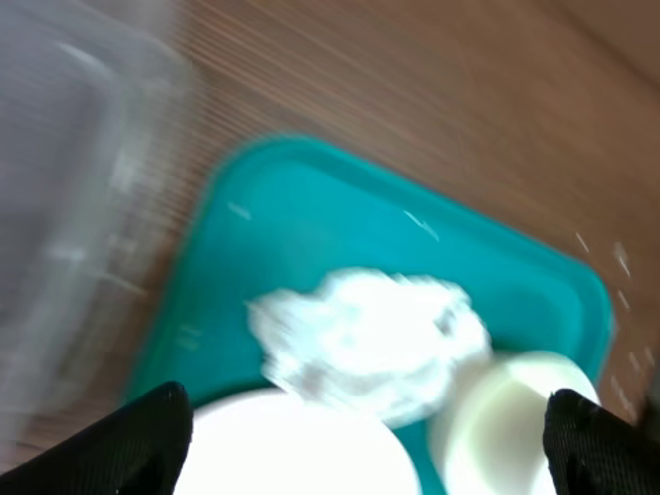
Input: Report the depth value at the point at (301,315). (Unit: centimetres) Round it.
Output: Estimated at 26 centimetres.
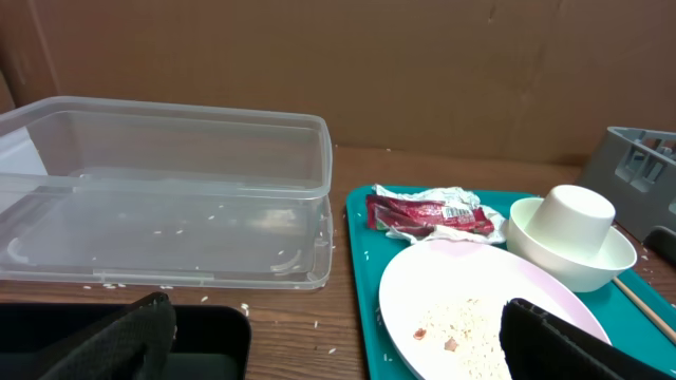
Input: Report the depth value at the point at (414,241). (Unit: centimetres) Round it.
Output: Estimated at 36 centimetres.
